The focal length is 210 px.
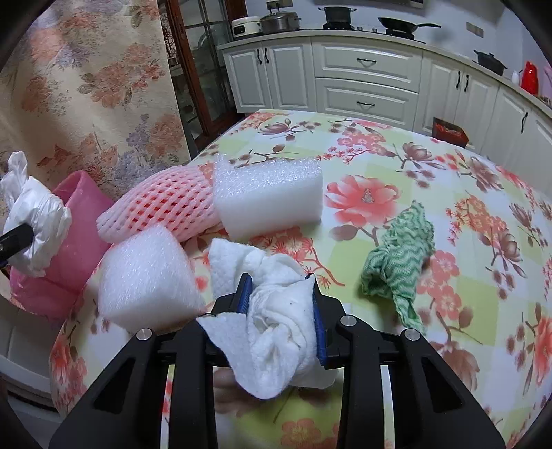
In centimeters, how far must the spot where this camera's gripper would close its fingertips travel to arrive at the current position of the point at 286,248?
5.1

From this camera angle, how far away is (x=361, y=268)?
0.15m

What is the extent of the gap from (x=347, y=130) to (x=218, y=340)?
12.60 inches

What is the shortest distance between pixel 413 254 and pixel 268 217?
0.360 ft

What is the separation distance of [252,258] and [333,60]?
1527 mm

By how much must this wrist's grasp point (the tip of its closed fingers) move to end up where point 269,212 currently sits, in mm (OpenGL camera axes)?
(-7, 49, -34)

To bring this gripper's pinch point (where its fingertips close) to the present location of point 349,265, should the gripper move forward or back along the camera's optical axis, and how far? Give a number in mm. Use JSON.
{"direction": "forward", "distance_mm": 27}

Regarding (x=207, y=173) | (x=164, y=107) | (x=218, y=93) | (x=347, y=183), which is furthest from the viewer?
(x=218, y=93)

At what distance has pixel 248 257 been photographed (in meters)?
0.13

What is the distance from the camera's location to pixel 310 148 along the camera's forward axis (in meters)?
0.27

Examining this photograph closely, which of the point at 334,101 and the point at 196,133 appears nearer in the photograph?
the point at 334,101

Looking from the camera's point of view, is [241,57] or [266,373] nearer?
[266,373]

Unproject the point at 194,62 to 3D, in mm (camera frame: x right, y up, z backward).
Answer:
(-718, 1445, -1331)

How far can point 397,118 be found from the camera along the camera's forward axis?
3.842 feet

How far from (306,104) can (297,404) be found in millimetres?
1720

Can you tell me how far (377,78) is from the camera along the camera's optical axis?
1.02 meters

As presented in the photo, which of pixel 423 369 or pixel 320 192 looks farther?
pixel 320 192

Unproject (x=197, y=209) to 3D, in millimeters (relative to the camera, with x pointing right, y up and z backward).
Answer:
(-67, 16, -170)

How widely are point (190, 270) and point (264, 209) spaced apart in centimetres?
7.7

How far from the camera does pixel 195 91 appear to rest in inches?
56.06

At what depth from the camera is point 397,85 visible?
99.0cm

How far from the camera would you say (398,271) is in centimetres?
11.1

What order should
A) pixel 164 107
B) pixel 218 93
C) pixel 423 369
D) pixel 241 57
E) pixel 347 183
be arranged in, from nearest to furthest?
pixel 423 369, pixel 347 183, pixel 164 107, pixel 241 57, pixel 218 93

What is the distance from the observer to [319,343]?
71mm

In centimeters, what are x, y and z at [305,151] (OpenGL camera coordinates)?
(3.6, 9.9, -26.1)

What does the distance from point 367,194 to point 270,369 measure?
0.18m

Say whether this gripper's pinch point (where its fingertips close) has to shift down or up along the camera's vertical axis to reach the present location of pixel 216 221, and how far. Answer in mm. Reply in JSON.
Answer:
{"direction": "up", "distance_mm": 43}
